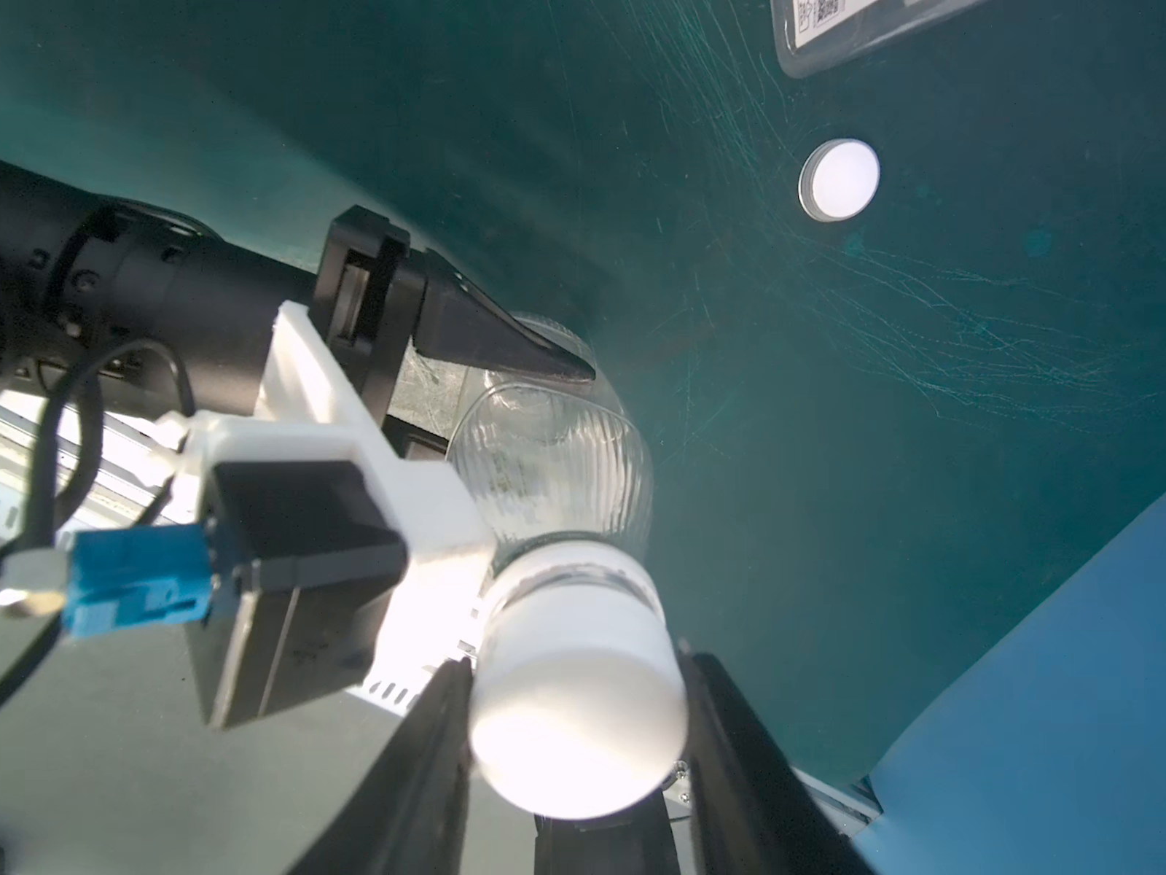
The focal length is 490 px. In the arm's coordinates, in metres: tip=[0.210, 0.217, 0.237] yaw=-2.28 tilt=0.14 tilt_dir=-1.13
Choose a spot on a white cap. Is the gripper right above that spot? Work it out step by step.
White cap: at (578, 709)
Going straight down, the gripper lands at: (552, 367)
Error right in the image ≈ -0.004 m
Error up in the image ≈ 0.009 m, ignoring height (the point only appears below the landing spot because of the viewpoint)
Image right, in the arm's axes = (cos(yaw), sin(yaw)) = (cos(-2.28), sin(-2.28)) = (-0.651, -0.759)
Image up, in the arm's axes = (-sin(yaw), cos(yaw)) = (0.759, -0.651)
Move = error right × image right + error up × image up = -0.004 × (-0.651, -0.759) + 0.009 × (0.759, -0.651) = (0.009, -0.003) m
Goal = tip + move = (0.210, 0.217) + (0.009, -0.003) = (0.219, 0.214) m
Distance to move = √(0.009² + (-0.003)²) = 0.009 m
Lined up (within 0.02 m)? 0.009 < 0.02, so yes
